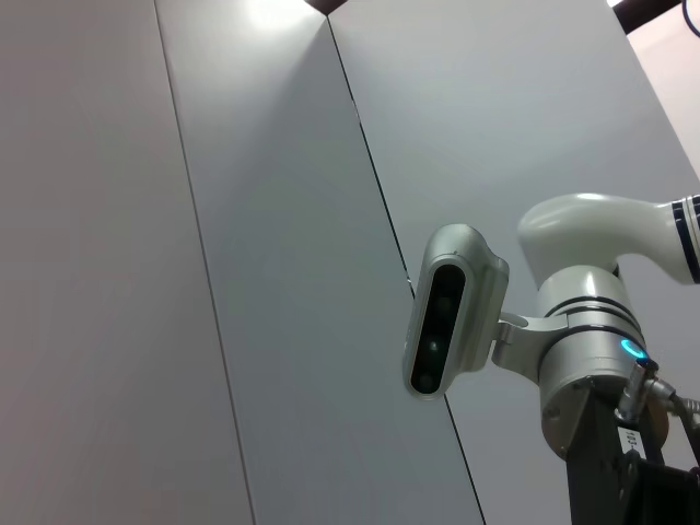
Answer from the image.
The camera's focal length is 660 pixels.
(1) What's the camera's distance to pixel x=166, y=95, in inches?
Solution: 26.4 inches
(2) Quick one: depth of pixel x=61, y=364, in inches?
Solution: 18.7 inches
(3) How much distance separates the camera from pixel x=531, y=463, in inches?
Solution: 31.6 inches
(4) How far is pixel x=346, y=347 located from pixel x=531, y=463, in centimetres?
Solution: 26.7 centimetres
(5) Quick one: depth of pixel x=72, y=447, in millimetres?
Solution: 460 millimetres
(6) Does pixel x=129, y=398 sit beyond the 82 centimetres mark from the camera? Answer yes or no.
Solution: no
